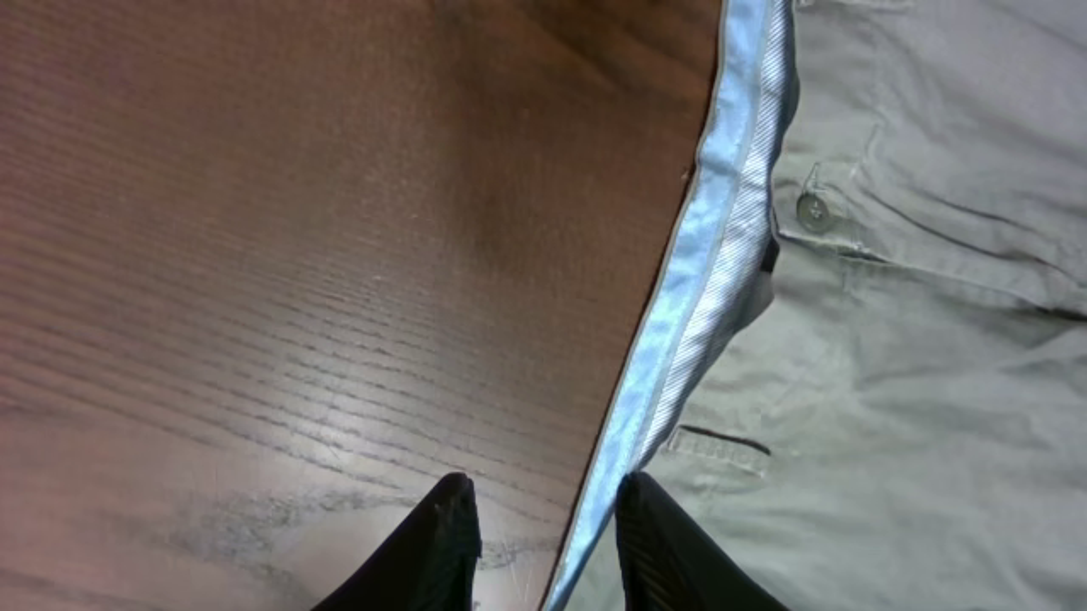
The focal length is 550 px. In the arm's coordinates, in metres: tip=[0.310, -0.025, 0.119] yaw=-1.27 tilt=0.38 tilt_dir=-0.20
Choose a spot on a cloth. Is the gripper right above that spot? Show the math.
Cloth: at (901, 381)
Spot straight below the gripper: (483, 348)
Gap right in the picture: about 0.196 m
Gap up in the picture: about -0.020 m
Picture right, in the arm's axes = (cos(yaw), sin(yaw)) = (cos(-1.27), sin(-1.27)) = (0.296, -0.955)
Picture up, in the arm's axes = (-sin(yaw), cos(yaw)) = (0.955, 0.296)
Move = gap right * picture right + gap up * picture up = 0.196 * (0.296, -0.955) + (-0.020) * (0.955, 0.296) = (0.039, -0.193) m
Goal = tip + move = (0.310, -0.025) + (0.039, -0.193) = (0.349, -0.218) m
Distance to move = sqrt(0.039^2 + (-0.193)^2) = 0.197 m
Lined up (within 0.02 m)? 0.197 >= 0.02, so no
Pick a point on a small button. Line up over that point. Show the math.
Small button: at (812, 213)
Spot straight below the gripper: (483, 348)
Gap right in the picture: about 0.142 m
Gap up in the picture: about 0.056 m
Picture right, in the arm's axes = (cos(yaw), sin(yaw)) = (cos(-1.27), sin(-1.27)) = (0.296, -0.955)
Picture up, in the arm's axes = (-sin(yaw), cos(yaw)) = (0.955, 0.296)
Move = gap right * picture right + gap up * picture up = 0.142 * (0.296, -0.955) + 0.056 * (0.955, 0.296) = (0.096, -0.119) m
Goal = tip + move = (0.310, -0.025) + (0.096, -0.119) = (0.406, -0.144) m
Distance to move = sqrt(0.096^2 + (-0.119)^2) = 0.153 m
Already lined up (within 0.02 m)? 0.153 >= 0.02, so no
